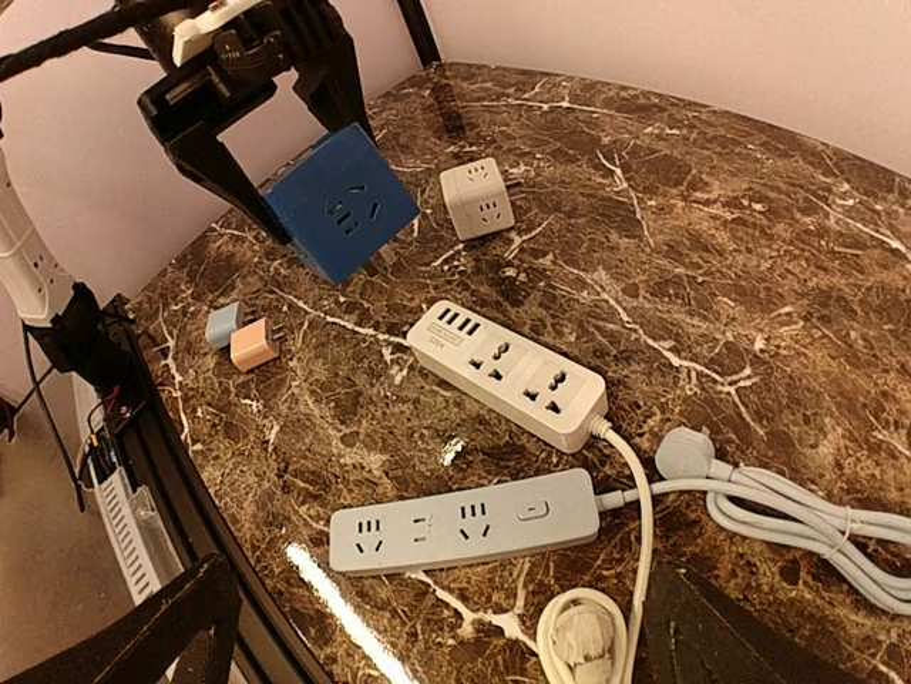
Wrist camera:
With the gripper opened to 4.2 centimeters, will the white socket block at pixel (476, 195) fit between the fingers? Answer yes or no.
No.

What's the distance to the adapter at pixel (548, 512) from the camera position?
27 centimeters.

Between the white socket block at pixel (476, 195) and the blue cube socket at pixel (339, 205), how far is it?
23 centimeters.

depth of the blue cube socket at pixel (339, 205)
23 centimeters.

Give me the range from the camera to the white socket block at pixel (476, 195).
43 centimeters.

